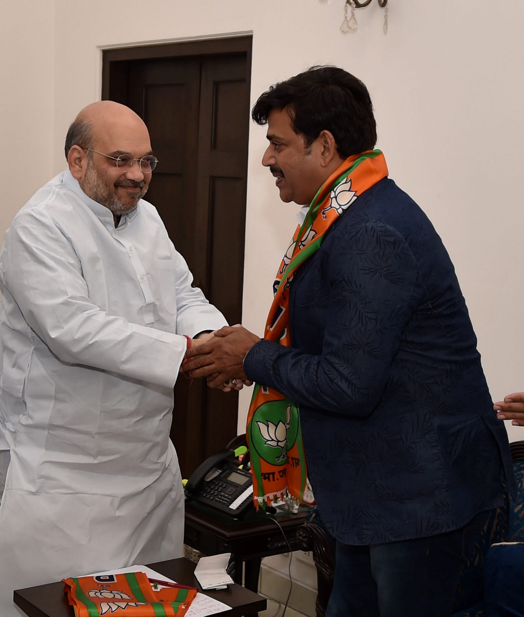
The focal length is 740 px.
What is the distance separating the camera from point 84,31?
4324 mm

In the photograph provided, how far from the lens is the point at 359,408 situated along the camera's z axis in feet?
5.28

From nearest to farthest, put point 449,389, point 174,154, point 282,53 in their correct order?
point 449,389, point 282,53, point 174,154

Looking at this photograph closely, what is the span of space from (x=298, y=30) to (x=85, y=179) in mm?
1556

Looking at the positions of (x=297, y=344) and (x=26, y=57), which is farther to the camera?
(x=26, y=57)

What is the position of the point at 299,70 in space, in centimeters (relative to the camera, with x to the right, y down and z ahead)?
(17, -105, 329)

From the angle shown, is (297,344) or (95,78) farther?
(95,78)

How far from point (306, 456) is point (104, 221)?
93 centimetres

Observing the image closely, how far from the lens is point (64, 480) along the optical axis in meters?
2.09

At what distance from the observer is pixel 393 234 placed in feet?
5.19

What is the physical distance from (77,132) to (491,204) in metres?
1.49

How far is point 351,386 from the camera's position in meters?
1.59

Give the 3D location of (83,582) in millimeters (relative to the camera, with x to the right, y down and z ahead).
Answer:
(-462, 711, 1930)

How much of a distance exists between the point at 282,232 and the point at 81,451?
5.35 feet

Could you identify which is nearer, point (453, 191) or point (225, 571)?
point (225, 571)

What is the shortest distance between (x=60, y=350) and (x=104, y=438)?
31 cm

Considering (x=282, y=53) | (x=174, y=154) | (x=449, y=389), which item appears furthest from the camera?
(x=174, y=154)

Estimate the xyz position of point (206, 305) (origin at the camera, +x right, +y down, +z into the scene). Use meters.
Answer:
(-0.19, -0.01, 2.50)

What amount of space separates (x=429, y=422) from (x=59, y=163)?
3569mm

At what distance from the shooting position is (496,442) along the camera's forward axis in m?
1.72

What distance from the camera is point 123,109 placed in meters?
2.18

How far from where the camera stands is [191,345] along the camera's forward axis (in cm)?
218

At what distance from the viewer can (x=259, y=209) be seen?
3.52 m
